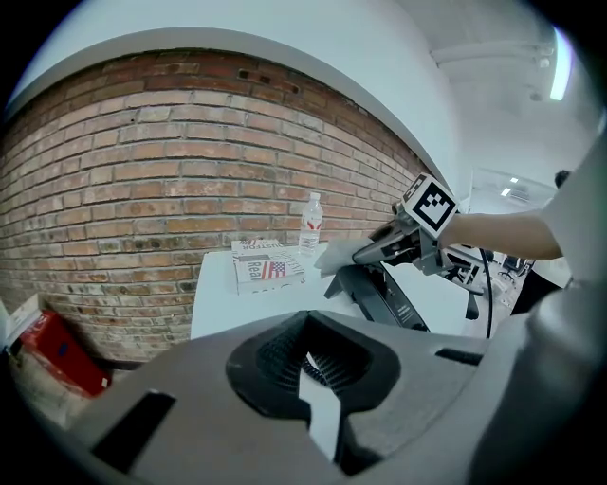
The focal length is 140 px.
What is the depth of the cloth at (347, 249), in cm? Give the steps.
Real size ≈ 12.0 cm
Endpoints: (315, 266), (369, 239)
Apparent size = √((369 − 315)² + (266 − 239)²) = 60 px
Distance = focal length × real size / apparent size = 140 × 12.0 / 60 = 28.0 cm
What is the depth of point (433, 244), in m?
0.17
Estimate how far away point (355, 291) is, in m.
0.24
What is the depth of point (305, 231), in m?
0.49
